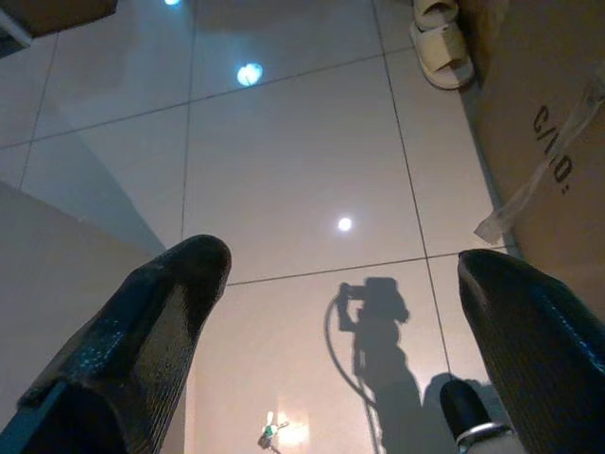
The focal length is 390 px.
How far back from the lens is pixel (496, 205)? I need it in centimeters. Approx. 76.7 cm.
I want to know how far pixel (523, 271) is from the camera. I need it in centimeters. Approx. 8.0 cm.
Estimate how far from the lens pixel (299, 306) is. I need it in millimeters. Approx. 776 mm.
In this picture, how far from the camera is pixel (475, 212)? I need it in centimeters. Approx. 77.0 cm.
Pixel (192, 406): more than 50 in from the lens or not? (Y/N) N.
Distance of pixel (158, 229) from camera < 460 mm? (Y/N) N.
